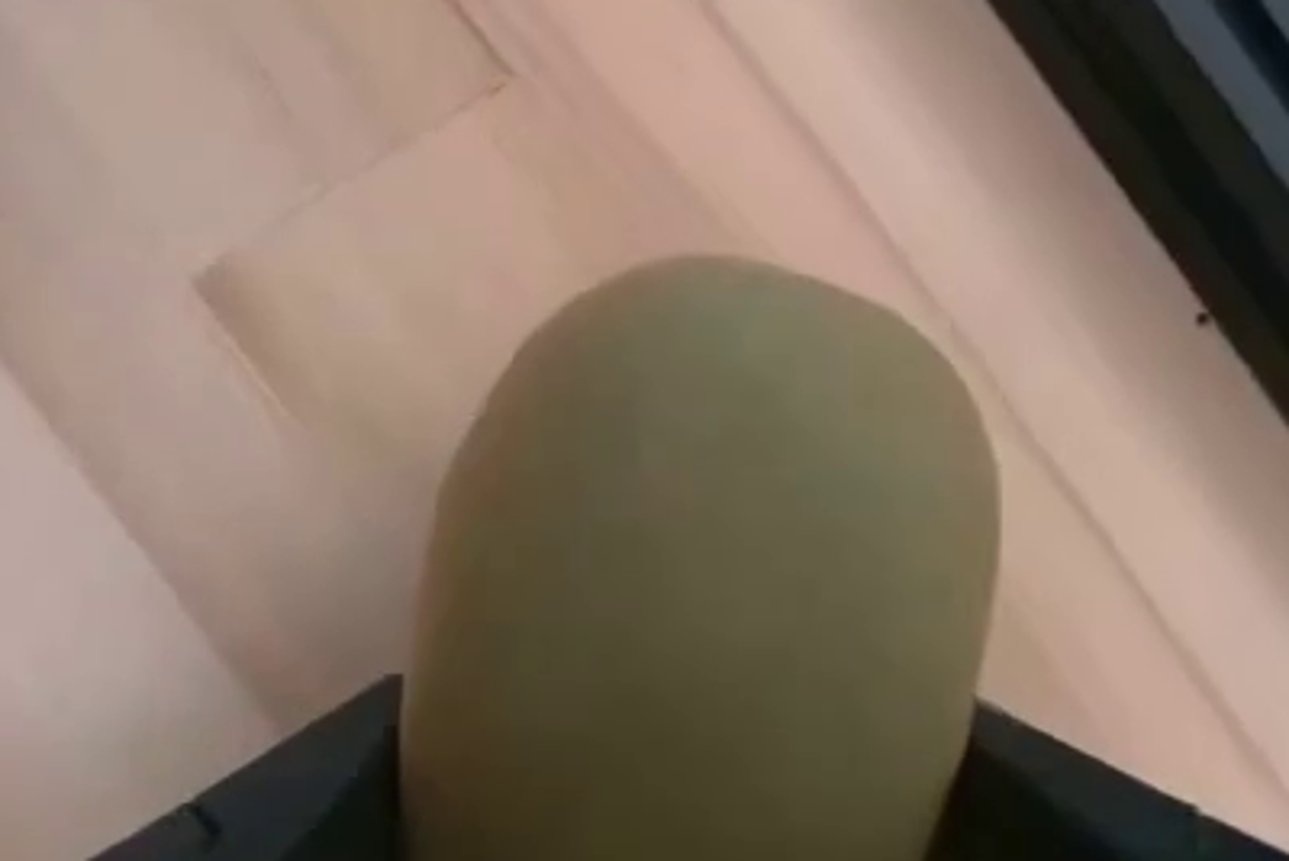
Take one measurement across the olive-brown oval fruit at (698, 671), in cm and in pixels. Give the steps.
Physical span: about 4.4 cm
Opposite edges: (419, 623), (968, 719)
Apparent span = sqrt((968 - 419)^2 + (719 - 623)^2) = 557 px
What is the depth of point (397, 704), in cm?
9.6
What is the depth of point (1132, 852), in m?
0.069
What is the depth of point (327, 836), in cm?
7.3
